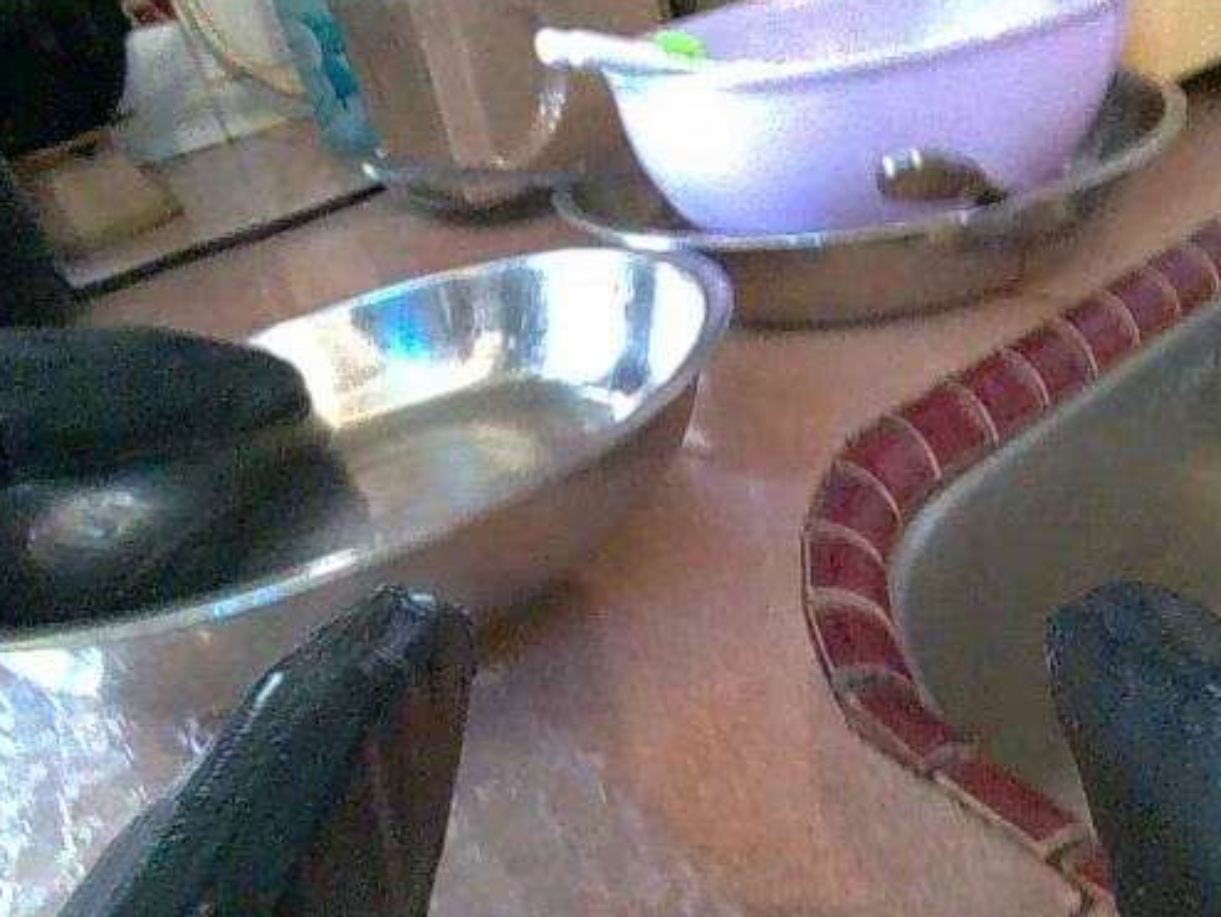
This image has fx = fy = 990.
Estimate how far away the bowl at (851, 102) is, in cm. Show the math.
Physical size ≈ 12.3 cm
Edge pixels: (633, 142), (1117, 54)
Apparent size = √((1117 − 633)² + (142 − 54)²) = 492 px
Distance from the camera = focal length × physical size ÷ apparent size = 990 × 12.3 ÷ 492 = 24.8 cm
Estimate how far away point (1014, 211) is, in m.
0.23
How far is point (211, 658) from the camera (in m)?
0.14
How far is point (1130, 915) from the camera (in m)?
0.09
